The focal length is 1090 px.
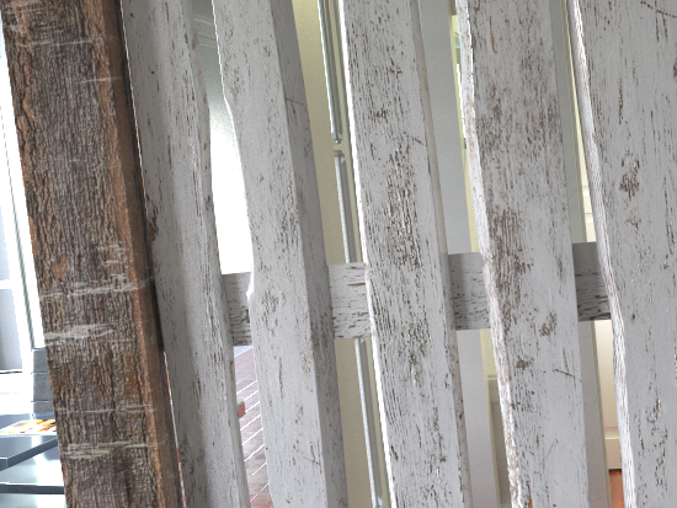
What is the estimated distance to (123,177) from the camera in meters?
1.73

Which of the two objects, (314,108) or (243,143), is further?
(314,108)

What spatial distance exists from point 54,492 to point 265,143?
212 cm

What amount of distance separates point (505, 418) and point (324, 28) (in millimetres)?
1197

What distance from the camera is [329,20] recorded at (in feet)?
8.35

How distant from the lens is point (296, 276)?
1.73 meters

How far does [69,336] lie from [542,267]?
2.52 feet

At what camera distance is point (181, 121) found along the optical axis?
1743 mm

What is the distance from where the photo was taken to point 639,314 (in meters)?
1.60

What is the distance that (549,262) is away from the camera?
162cm

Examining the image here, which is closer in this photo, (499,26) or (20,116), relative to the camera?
(499,26)

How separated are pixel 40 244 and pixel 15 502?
177 cm

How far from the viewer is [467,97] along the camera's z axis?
1638 millimetres

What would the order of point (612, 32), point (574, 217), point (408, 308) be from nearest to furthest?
point (612, 32) → point (408, 308) → point (574, 217)

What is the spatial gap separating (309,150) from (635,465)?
2.28 ft

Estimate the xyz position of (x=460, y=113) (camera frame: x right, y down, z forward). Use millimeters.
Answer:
(444, -508, 3933)

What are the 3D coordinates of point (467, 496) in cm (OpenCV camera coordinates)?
(20, 38, 170)

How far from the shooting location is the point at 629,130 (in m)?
1.58

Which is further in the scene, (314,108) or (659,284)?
(314,108)

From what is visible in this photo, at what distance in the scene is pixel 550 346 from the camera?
5.36 ft

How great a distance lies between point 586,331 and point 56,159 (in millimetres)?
2579

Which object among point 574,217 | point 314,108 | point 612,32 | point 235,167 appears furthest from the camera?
point 235,167

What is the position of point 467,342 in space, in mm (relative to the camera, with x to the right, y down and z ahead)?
(467, 321, 3932)
